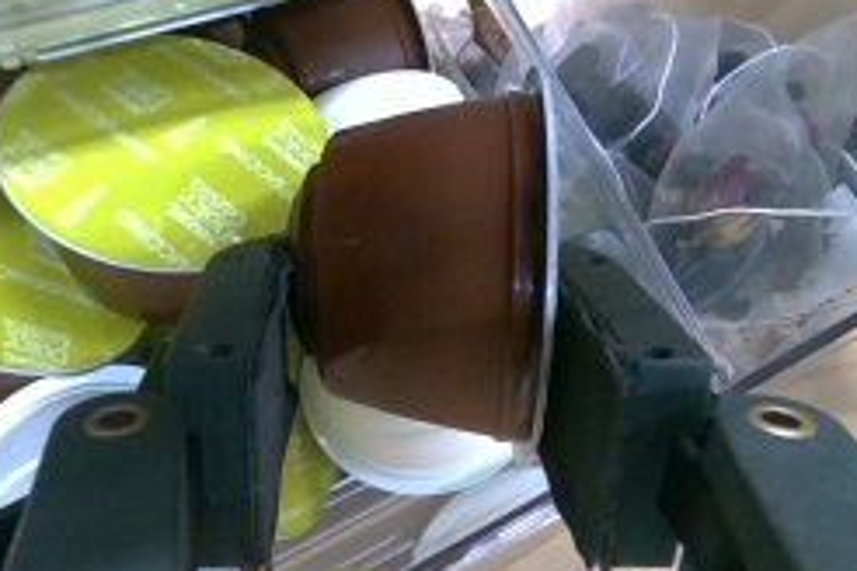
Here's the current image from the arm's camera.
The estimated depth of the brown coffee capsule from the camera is 9.2 centimeters.
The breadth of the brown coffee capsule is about 3.2 centimeters.
